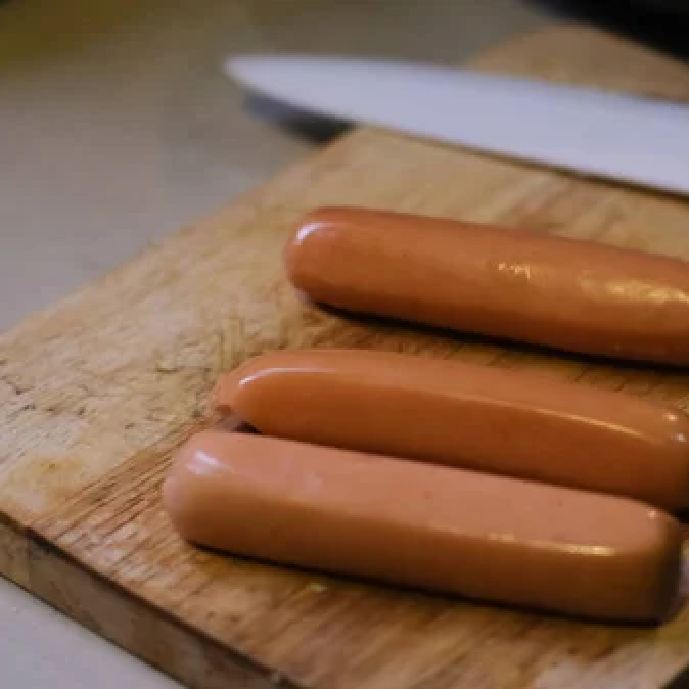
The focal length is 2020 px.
Q: How long is the sausage located at <426, 526> please?
1: 5 inches
2: 3 inches
3: 12 inches
4: 7 inches
A: 1
Q: How much is the width of the sausage located at <426, 526>? Round it.
A: 1 inch.
Q: What's the range from the camera to the sausage located at <426, 526>?
1: 45 inches
2: 12 inches
3: 18 inches
4: 28 inches
A: 3
